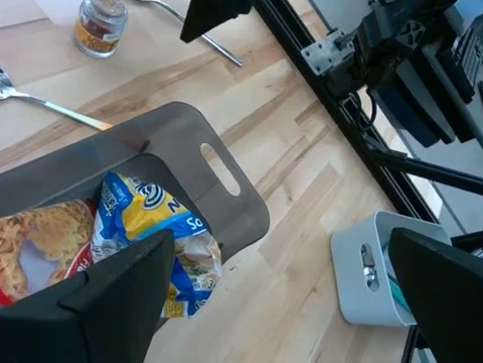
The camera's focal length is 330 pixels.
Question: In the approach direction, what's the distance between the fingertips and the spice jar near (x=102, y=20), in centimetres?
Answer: 23.5cm

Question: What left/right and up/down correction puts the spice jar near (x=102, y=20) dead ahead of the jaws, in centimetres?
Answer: 15.1cm left and 9.6cm up

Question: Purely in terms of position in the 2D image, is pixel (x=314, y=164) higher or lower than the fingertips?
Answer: higher

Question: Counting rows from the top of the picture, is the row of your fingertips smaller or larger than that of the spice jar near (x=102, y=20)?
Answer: larger

